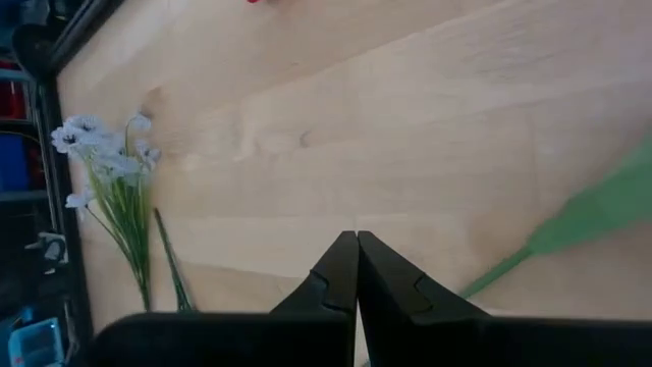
nearer of the spot at (68, 166) and the spot at (543, 15):
The spot at (543, 15).
the loose green stem at (576, 226) depth from viewpoint:
13.4 cm.
nearest to cam (the spot at (319, 93)|the spot at (581, 40)):
The spot at (581, 40).
depth reading for the spot at (18, 349):
196.2 cm.
more distant: the spot at (412, 109) or the spot at (256, 153):
The spot at (256, 153).
d(the loose green stem at (576, 226), the spot at (543, 15)):
8.8 cm.
